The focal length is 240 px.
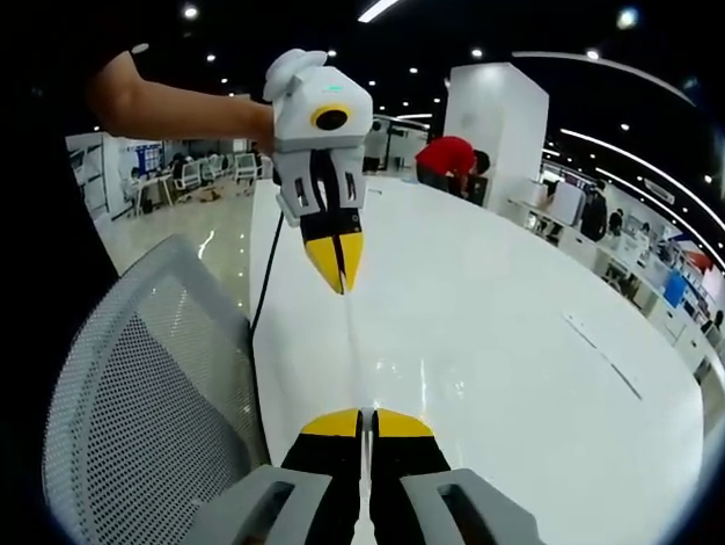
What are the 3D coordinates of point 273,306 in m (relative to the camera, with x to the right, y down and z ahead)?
(-0.135, 0.051, 0.353)

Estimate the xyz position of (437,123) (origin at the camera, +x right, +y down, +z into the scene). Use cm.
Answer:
(114.4, -235.5, 319.5)

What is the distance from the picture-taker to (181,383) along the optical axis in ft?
0.529

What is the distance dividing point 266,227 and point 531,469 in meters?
0.739

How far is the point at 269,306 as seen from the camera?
13.86 inches

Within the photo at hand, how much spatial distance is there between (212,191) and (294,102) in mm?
4935

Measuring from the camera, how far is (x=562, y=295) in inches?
19.05

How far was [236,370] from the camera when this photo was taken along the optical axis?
247mm

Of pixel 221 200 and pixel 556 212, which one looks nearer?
pixel 556 212

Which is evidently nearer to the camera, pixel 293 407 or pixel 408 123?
pixel 293 407

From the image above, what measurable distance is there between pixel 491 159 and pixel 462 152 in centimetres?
69.3

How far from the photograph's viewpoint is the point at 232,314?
0.304 m

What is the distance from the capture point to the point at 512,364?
284 mm

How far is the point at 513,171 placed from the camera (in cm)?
229.2

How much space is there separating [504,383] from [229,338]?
14.25 inches

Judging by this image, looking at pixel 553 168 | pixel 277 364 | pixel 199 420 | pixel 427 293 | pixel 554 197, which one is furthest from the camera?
pixel 553 168

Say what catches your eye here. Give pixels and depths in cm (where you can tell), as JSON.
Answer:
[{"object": "bag", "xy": [359, 348], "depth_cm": 29.8}, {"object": "black cable", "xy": [264, 284]}, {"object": "white mesh chair", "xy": [145, 389]}]

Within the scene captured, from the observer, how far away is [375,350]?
0.297 m
